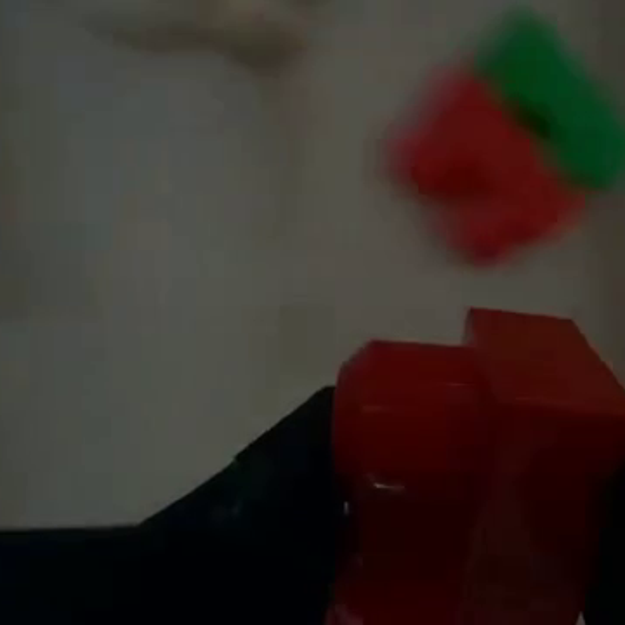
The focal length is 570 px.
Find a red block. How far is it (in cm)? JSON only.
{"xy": [469, 157], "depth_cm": 19.4}
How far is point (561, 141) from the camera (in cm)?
19.1
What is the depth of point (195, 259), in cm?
21.8
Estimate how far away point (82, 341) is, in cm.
22.0
